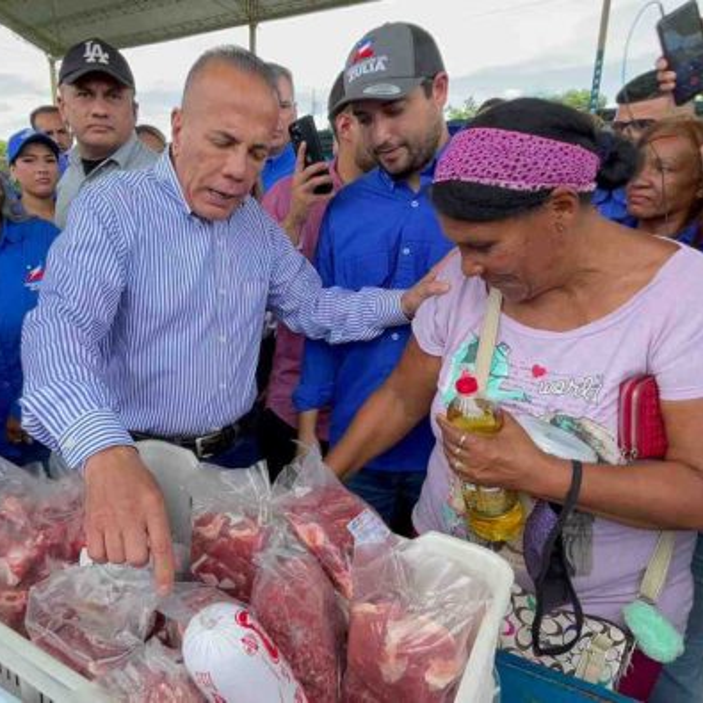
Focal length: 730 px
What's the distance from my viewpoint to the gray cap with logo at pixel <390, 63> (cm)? 148.3
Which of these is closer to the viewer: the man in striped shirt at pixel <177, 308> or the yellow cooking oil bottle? yellow cooking oil bottle
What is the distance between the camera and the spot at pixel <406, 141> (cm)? 150.4
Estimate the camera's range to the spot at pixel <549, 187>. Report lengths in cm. 93.0
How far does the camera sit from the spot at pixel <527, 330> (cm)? 102.6
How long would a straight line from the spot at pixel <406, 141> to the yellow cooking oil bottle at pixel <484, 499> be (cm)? 82.5
